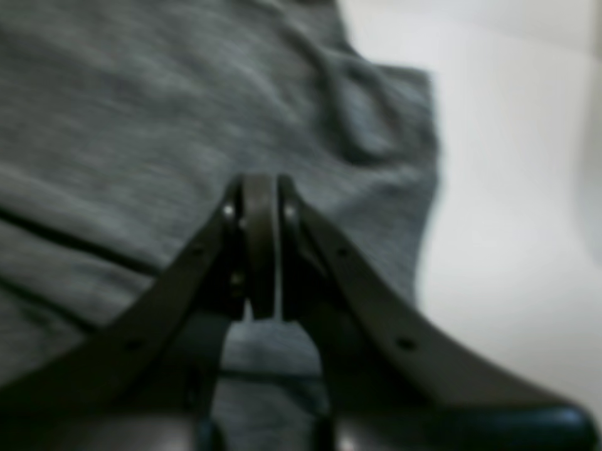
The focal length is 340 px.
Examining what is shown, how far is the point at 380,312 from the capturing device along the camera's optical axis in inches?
2.60

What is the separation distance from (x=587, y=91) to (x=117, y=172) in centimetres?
32.1

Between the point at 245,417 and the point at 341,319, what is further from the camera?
the point at 245,417

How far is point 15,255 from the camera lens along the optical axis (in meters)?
0.125

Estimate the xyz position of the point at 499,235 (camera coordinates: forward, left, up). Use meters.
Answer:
(0.212, -0.116, -0.006)

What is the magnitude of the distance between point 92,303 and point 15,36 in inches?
4.73

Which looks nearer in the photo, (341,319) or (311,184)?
(341,319)

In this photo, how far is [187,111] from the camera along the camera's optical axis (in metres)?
0.160

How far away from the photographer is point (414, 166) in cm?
19.5

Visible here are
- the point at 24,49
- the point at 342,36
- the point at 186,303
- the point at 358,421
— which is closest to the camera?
the point at 358,421

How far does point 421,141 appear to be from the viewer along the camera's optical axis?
0.200 metres

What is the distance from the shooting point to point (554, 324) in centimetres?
21.5

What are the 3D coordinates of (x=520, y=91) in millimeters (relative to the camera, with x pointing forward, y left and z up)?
(240, -145, 89)

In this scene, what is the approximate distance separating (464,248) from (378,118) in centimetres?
8.8

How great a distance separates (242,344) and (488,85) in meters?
0.220

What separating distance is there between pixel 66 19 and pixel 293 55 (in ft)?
0.352

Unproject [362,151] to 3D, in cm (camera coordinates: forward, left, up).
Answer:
(18.5, -3.2, 3.9)

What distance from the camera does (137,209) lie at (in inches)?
5.68

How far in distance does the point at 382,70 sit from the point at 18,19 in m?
0.179

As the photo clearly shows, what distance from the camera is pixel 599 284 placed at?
23.5 cm

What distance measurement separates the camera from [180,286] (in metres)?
0.071

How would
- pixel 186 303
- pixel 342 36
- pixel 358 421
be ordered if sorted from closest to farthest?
pixel 358 421
pixel 186 303
pixel 342 36

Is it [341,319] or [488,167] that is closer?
[341,319]
